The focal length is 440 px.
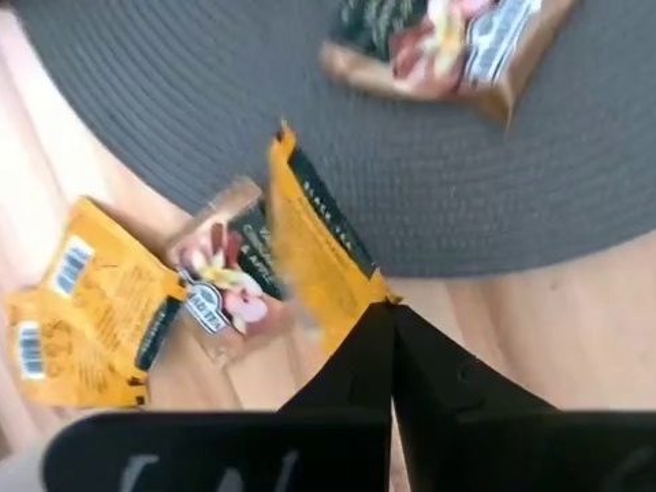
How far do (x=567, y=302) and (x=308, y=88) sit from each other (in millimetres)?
131

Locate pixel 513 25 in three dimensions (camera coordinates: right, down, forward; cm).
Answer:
(6.2, -7.4, 14.5)

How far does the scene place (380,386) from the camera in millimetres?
66

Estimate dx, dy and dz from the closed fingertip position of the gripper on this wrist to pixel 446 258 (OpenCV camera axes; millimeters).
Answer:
(31, -15, 64)

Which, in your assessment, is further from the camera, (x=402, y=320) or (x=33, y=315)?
(x=33, y=315)

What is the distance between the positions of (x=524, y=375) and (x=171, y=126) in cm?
18.3

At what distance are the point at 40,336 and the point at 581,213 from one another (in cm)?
26.0

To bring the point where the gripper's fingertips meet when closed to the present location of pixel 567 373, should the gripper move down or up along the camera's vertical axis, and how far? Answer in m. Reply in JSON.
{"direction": "down", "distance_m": 0.031}

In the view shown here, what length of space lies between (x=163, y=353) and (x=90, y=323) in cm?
3.7

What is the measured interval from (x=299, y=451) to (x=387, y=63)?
150 millimetres

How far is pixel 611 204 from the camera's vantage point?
0.498 feet

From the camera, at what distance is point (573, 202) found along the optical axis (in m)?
0.156

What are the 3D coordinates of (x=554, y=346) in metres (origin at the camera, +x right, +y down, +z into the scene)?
(0.089, 0.040, 0.169)

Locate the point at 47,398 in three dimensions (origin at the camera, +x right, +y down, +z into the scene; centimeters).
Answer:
(-14.9, 8.1, 24.1)

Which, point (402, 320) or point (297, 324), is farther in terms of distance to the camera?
point (297, 324)

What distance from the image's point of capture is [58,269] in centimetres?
22.1

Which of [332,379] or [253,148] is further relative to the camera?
[253,148]

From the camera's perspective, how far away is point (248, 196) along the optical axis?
0.618 feet

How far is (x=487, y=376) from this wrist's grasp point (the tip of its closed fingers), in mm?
42

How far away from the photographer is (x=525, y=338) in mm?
171

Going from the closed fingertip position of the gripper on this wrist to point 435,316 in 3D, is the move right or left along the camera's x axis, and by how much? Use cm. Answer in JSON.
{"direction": "right", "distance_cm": 2.9}

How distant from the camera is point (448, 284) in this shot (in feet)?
0.577

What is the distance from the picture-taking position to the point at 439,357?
0.075m

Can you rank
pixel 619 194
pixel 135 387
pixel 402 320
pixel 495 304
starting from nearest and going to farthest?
1. pixel 402 320
2. pixel 619 194
3. pixel 495 304
4. pixel 135 387

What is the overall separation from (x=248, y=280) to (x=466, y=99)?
11.6cm

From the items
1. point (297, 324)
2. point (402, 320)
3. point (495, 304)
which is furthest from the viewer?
point (297, 324)

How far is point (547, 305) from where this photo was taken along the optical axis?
6.56 inches
